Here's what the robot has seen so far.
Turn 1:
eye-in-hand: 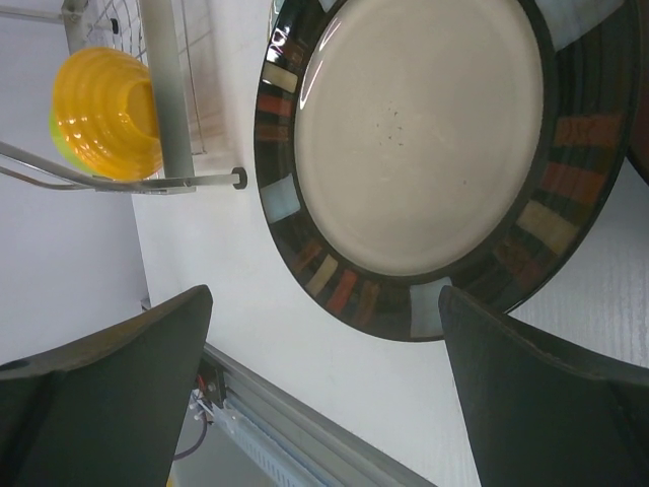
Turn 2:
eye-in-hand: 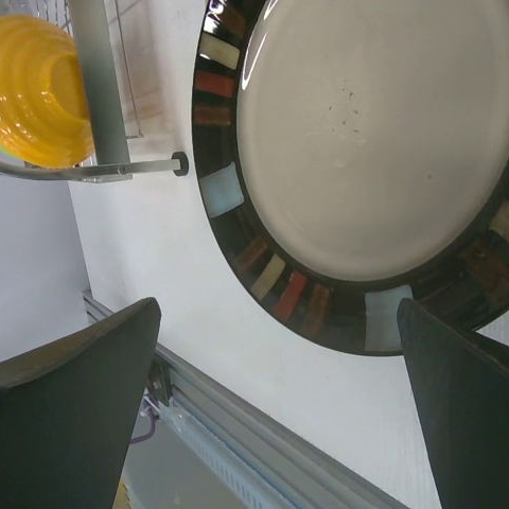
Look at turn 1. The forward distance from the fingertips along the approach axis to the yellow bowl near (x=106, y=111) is 23.4 centimetres.
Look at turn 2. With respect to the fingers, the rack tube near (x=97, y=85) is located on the left.
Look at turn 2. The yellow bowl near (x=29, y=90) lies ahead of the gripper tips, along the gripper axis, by 22.9 centimetres.
